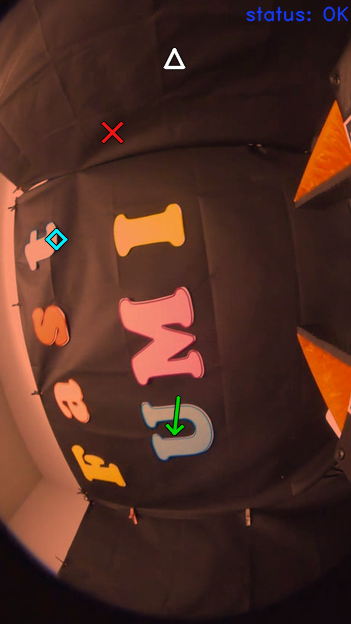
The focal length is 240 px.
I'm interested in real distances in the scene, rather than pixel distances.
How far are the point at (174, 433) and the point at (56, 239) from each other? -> 1.026 m.
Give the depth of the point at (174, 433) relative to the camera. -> 0.972 m.
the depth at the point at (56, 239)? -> 0.926 m.
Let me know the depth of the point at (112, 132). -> 0.679 m.
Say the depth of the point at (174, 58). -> 0.388 m.
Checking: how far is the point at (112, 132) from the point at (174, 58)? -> 0.390 m.
